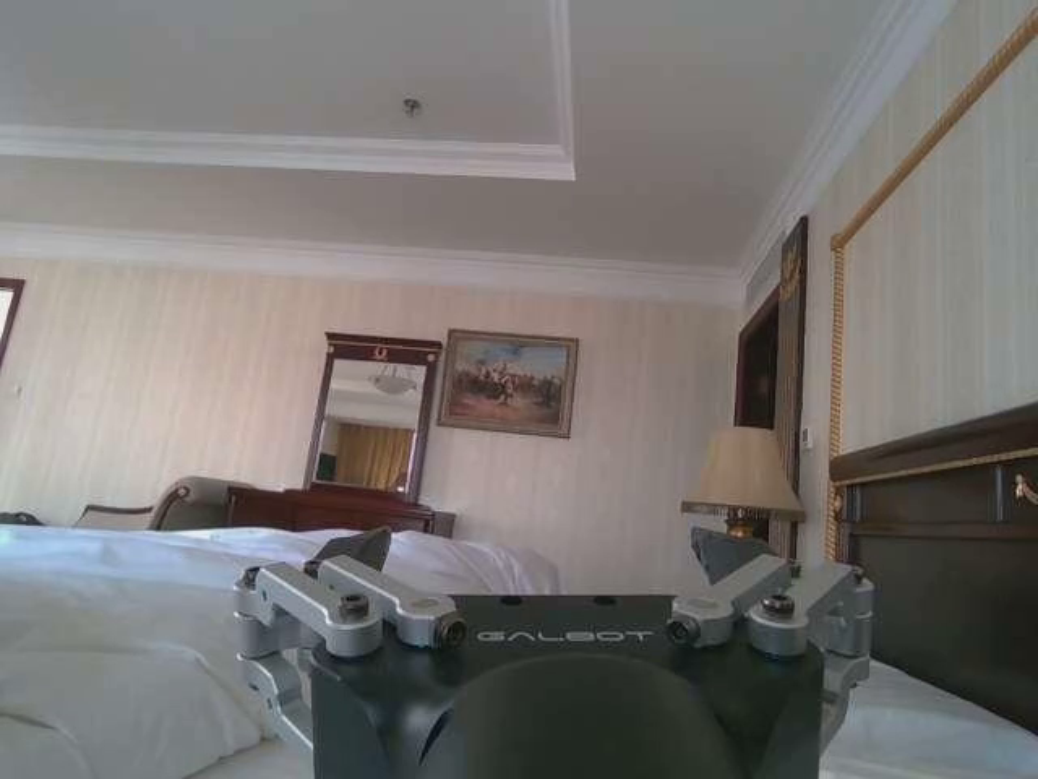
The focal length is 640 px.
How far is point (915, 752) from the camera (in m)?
0.859
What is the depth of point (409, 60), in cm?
249.1
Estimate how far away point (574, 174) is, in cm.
295.1
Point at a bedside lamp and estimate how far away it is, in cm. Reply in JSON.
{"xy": [743, 486], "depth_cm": 221.7}
